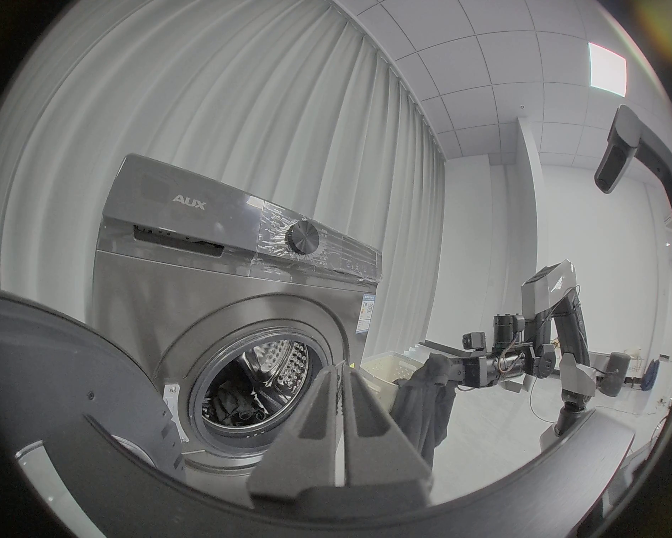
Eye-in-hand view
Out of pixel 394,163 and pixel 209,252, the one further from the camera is pixel 394,163.
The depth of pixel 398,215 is 1442 millimetres.
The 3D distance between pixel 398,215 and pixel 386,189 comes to 255 millimetres.
